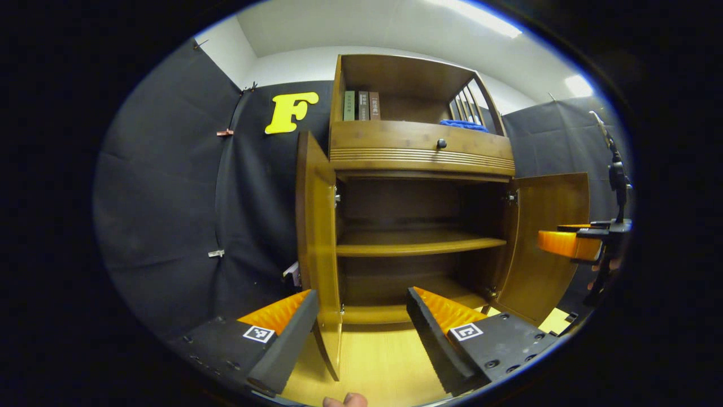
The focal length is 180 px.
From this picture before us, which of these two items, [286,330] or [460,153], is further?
[460,153]

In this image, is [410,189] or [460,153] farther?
[410,189]

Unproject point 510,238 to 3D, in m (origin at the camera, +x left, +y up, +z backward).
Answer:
(-0.461, -0.108, -0.408)

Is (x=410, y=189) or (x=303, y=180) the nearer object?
(x=303, y=180)

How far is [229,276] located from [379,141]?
1.045 m

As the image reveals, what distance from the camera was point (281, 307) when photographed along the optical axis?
10.3 cm

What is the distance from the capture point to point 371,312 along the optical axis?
529 mm

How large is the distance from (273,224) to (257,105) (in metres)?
0.830

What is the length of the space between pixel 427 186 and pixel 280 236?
0.767 meters

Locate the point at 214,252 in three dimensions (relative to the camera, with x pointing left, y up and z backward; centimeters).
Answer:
(73.8, -26.1, -65.9)

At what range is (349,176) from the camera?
1.477 ft

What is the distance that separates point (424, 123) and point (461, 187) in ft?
1.539

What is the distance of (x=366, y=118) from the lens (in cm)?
64.4

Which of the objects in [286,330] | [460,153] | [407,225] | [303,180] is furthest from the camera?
[407,225]

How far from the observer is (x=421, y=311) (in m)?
0.099

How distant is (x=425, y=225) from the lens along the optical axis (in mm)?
782

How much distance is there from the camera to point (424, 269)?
2.612 feet

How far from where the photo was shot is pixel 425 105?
821 millimetres

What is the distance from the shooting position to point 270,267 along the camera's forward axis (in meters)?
0.833

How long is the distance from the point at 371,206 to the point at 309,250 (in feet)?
2.051

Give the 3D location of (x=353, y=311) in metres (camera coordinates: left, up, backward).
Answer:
(0.028, -0.416, -0.541)

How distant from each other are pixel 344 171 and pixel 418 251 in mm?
294

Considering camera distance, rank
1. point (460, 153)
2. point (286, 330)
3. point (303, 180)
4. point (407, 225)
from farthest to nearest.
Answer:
point (407, 225)
point (460, 153)
point (303, 180)
point (286, 330)
